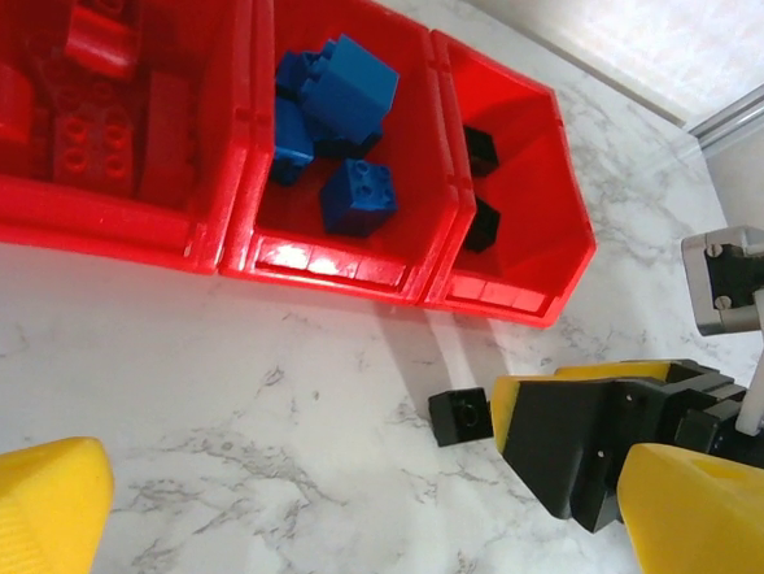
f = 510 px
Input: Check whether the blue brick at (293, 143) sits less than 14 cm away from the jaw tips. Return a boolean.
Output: false
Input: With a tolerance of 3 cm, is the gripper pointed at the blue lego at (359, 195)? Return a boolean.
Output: true
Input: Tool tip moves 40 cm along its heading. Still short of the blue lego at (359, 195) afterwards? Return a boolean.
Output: false
